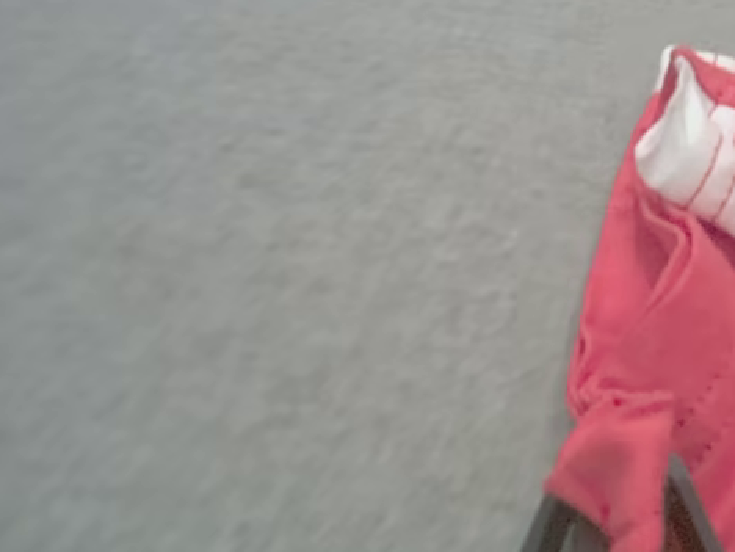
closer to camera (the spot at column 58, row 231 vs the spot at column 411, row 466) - the spot at column 411, row 466
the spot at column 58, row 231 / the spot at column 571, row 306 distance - 84 millimeters
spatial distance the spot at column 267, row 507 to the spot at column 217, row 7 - 138 millimeters
